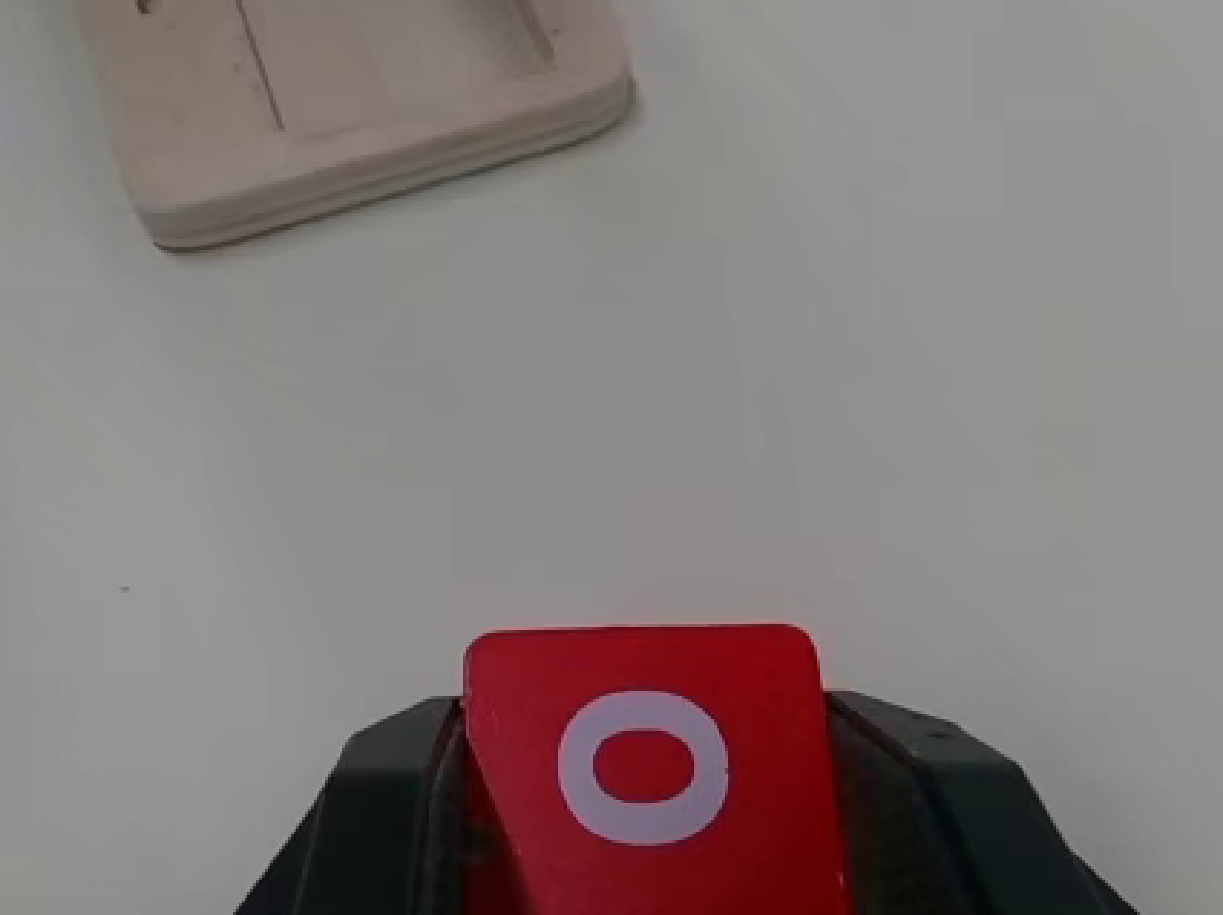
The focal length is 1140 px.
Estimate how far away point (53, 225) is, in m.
0.151
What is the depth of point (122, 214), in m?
0.151
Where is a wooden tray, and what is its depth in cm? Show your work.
Pixel: (292, 79)
Opposite edges: (105, 92), (628, 92)
Apparent size = 628 - 105 = 523 px
Real size ≈ 7.0 cm
Depth = focal length × real size / apparent size = 1140 × 7.0 / 523 = 15.3 cm
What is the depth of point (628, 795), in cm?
9.3
